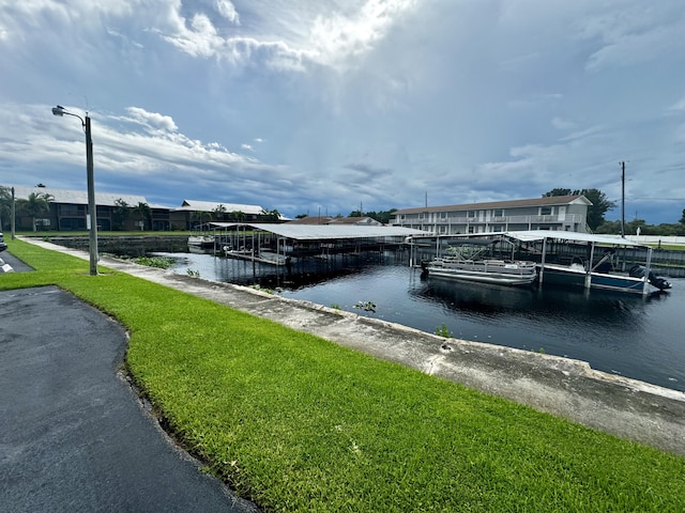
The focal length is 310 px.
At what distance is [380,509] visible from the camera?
2.33 meters

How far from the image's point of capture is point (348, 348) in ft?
18.6

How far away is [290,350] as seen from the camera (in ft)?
17.4

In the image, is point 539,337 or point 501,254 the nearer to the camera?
point 539,337

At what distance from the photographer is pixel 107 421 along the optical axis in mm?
3482

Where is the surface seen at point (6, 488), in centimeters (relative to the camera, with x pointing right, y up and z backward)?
(-281, -195, -260)

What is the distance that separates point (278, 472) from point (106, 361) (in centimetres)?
394

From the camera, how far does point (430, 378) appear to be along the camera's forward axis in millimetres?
4465

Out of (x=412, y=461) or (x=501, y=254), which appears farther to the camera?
(x=501, y=254)

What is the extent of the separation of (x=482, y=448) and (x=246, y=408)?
2490 millimetres

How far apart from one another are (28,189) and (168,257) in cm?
4509

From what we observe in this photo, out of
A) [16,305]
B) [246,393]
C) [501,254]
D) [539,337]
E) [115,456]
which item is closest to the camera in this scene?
[115,456]

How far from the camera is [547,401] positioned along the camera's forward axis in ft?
13.5

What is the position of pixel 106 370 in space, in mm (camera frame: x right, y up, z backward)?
(-3548, -1714, -4664)

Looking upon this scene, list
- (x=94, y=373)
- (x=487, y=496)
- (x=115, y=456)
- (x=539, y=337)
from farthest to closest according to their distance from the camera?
1. (x=539, y=337)
2. (x=94, y=373)
3. (x=115, y=456)
4. (x=487, y=496)

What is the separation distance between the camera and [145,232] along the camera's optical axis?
187 ft

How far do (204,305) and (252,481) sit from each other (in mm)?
6604

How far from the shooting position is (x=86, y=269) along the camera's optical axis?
46.4ft

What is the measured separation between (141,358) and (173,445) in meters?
2.29

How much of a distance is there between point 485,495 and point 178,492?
250 cm

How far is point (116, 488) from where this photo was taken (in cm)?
260

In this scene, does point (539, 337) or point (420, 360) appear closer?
point (420, 360)

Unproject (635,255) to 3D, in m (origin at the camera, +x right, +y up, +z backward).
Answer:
(30.25, 0.06, -32.06)
